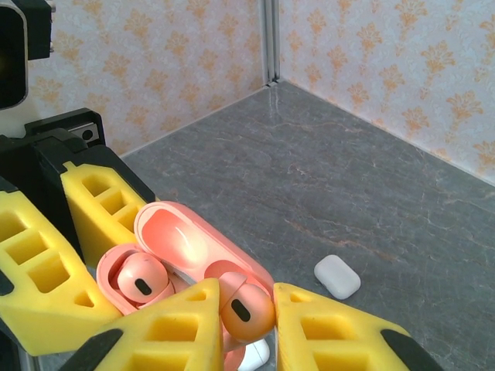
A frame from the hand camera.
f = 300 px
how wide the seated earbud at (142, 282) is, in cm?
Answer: 1.5 cm
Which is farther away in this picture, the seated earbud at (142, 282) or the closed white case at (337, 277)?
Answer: the closed white case
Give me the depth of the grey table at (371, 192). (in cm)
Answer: 52.8 cm
